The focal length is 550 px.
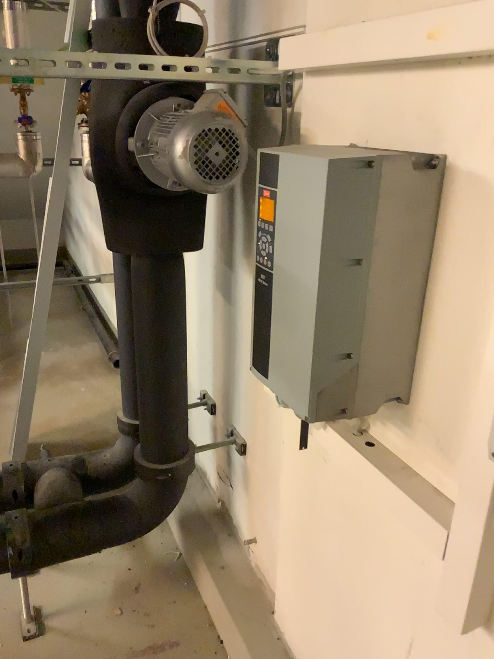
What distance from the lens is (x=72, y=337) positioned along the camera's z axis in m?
3.98

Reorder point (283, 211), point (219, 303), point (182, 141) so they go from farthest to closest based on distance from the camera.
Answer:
point (219, 303) > point (182, 141) > point (283, 211)

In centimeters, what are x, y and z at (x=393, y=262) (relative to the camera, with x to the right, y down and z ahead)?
(23, -9, 84)

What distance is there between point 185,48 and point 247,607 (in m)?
1.58

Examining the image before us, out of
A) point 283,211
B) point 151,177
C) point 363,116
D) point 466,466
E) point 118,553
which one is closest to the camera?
point 466,466

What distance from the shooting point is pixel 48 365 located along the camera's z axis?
3502mm

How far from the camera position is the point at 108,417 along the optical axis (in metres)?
2.94

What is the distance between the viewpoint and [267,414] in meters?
1.55

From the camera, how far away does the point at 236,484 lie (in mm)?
1931

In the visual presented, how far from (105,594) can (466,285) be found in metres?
1.65

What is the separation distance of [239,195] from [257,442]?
0.75 meters

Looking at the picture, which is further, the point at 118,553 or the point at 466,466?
the point at 118,553

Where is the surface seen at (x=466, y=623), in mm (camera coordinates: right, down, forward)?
(339, 464, 847)

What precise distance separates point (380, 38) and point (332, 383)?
0.53 metres

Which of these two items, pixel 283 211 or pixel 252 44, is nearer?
pixel 283 211

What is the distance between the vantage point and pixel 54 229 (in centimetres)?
219

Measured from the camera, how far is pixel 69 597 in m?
1.85

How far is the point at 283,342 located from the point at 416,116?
413 millimetres

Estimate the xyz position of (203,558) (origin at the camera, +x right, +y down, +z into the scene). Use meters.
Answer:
(-0.15, 0.83, 1.92)

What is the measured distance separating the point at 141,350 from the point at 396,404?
2.72 feet

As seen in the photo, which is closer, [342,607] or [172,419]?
[342,607]

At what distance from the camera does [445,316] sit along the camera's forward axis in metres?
0.85

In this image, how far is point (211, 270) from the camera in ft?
6.12
